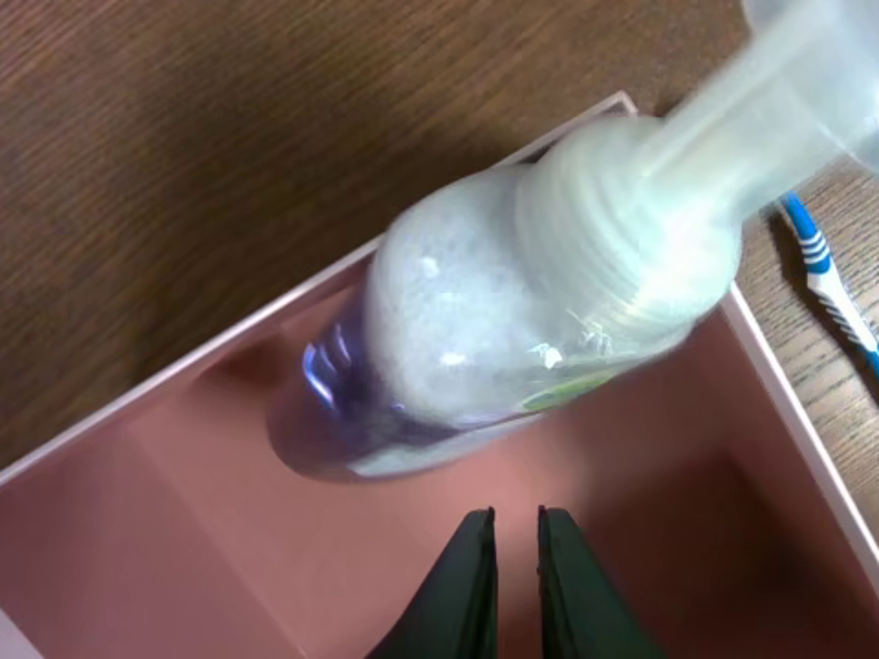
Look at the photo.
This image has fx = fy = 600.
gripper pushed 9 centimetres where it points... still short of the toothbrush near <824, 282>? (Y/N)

Y.

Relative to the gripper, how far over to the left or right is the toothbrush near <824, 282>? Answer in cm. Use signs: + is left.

-11.3

